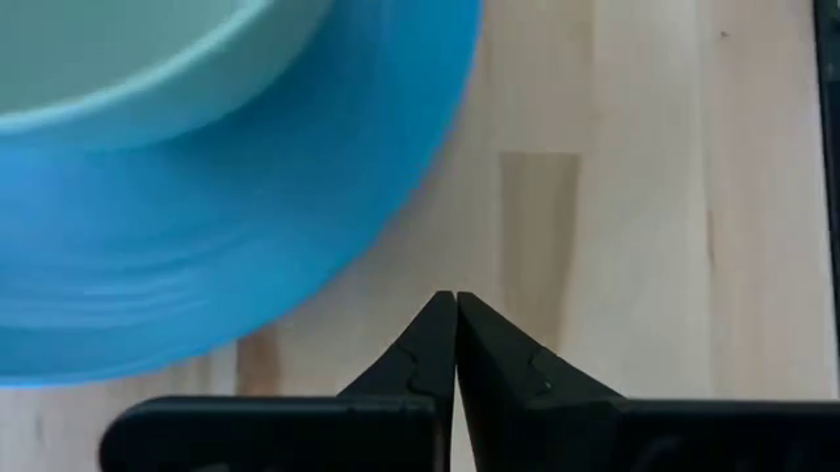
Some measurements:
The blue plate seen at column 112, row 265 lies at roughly 14 cm from the camera.
